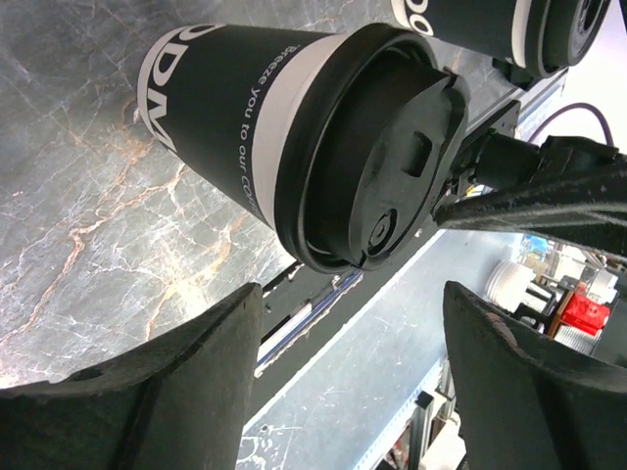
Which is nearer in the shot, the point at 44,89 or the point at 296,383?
the point at 44,89

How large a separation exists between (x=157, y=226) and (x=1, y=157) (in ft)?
0.241

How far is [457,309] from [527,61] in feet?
0.604

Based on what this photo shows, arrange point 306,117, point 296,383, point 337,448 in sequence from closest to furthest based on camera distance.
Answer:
point 306,117
point 296,383
point 337,448

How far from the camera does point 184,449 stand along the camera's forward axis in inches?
3.22

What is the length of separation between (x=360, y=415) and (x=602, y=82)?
2.040 ft

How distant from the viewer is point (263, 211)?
0.459 ft

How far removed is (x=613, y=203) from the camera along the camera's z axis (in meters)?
0.093

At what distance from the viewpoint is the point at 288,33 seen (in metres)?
0.153

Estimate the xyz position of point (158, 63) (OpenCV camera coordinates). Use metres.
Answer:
(-0.063, -0.071, 0.180)

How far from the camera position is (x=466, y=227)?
0.121 m

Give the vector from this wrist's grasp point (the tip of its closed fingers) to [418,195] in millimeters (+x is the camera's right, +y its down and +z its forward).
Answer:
(27, -34, 10)

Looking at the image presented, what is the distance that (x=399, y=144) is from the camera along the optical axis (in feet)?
0.420

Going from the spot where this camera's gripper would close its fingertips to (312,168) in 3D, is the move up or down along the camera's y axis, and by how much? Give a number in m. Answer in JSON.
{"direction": "up", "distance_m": 0.038}

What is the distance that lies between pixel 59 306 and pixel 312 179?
0.154 meters

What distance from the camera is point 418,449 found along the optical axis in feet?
2.787

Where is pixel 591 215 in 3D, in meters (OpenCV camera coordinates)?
(0.073, -0.005, 0.104)

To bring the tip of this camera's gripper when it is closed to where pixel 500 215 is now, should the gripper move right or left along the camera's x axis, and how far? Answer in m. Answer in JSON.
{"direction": "right", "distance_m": 0.037}

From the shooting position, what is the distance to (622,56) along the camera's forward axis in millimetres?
581

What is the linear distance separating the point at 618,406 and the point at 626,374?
0.090 feet

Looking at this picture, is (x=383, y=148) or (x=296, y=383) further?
(x=296, y=383)

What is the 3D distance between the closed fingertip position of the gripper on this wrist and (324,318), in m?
0.248

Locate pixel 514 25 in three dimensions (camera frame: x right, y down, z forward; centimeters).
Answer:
(11.0, -11.5, 22.1)

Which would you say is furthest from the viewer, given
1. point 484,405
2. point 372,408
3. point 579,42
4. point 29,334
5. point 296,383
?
point 372,408

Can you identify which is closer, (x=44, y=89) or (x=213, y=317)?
(x=213, y=317)

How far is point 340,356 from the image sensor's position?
44.7 cm

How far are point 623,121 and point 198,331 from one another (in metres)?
0.764
